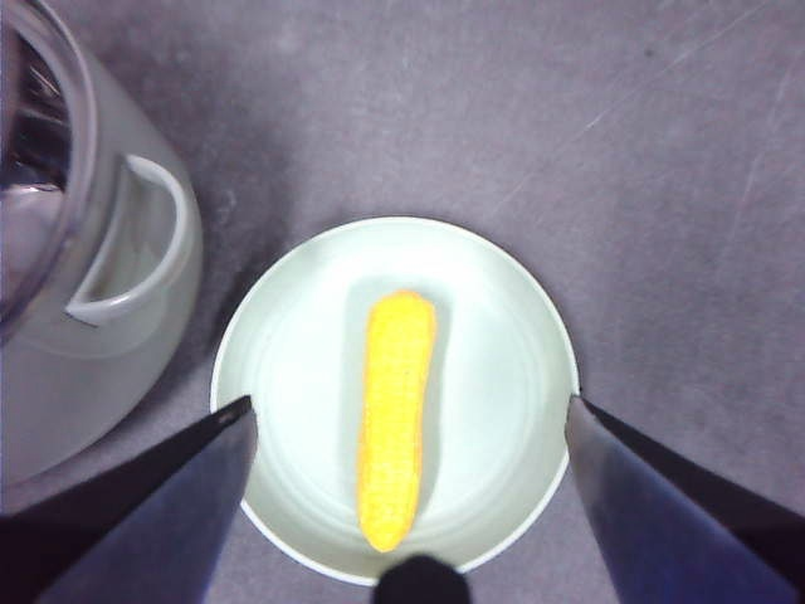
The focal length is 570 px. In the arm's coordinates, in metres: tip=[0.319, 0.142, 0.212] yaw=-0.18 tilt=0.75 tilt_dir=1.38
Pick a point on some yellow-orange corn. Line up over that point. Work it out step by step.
Yellow-orange corn: pixel (396, 417)
Going straight down, the gripper lands at: (407, 471)
Error right in the image ≈ -0.006 m
Error up in the image ≈ 0.026 m
Image right, in the arm's axes = (cos(yaw), sin(yaw)) = (cos(-0.18), sin(-0.18)) = (0.984, -0.179)
Image up, in the arm's axes = (-sin(yaw), cos(yaw)) = (0.179, 0.984)
Move = error right × image right + error up × image up = -0.006 × (0.984, -0.179) + 0.026 × (0.179, 0.984) = (-0.001, 0.027) m
Goal = tip + move = (0.319, 0.142) + (-0.001, 0.027) = (0.318, 0.169) m
Length of the move = √((-0.001)² + 0.027²) = 0.027 m
Lined up before moving (within 0.02 m)? 0.027 ≥ 0.02, so no
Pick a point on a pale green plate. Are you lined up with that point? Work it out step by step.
Pale green plate: pixel (283, 321)
Going straight down, the gripper lands at: (407, 471)
Error right in the image ≈ -0.075 m
Error up in the image ≈ 0.087 m
Image right, in the arm's axes = (cos(yaw), sin(yaw)) = (cos(-0.18), sin(-0.18)) = (0.984, -0.179)
Image up, in the arm's axes = (-sin(yaw), cos(yaw)) = (0.179, 0.984)
Move = error right × image right + error up × image up = -0.075 × (0.984, -0.179) + 0.087 × (0.179, 0.984) = (-0.058, 0.099) m
Goal = tip + move = (0.319, 0.142) + (-0.058, 0.099) = (0.261, 0.241) m
Length of the move = √((-0.058)² + 0.099²) = 0.115 m
Lined up (within 0.02 m)? 0.115 ≥ 0.02, so no
